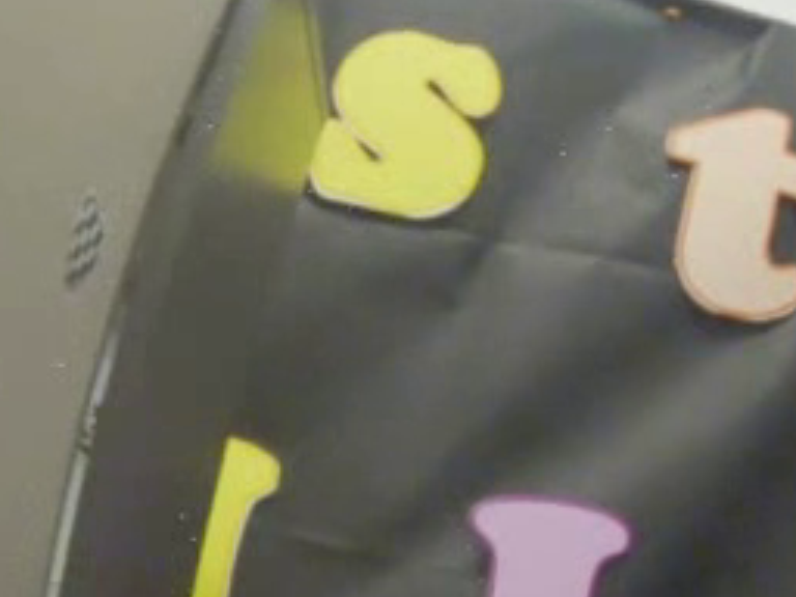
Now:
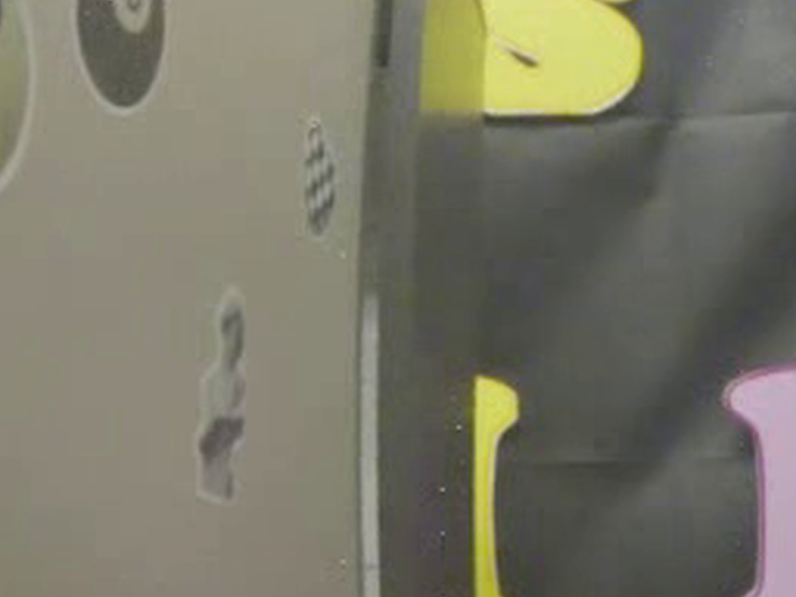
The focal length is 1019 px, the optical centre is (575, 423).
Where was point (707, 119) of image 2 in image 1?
[525, 247]
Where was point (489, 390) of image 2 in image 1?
[245, 455]
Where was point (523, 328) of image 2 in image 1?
[297, 406]
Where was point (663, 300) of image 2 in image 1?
[439, 409]
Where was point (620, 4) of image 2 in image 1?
[474, 119]
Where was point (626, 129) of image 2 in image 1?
[445, 239]
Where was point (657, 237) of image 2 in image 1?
[447, 352]
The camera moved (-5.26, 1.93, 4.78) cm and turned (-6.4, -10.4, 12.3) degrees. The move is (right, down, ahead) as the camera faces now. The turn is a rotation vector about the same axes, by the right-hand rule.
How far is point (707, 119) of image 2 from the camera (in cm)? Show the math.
In image 1: (525, 247)
Lens distortion: too large to triangulate
Estimated depth ≈ 96.8 cm
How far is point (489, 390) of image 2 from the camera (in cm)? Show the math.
In image 1: (245, 455)
Lens distortion: too large to triangulate
Estimated depth ≈ 98.5 cm
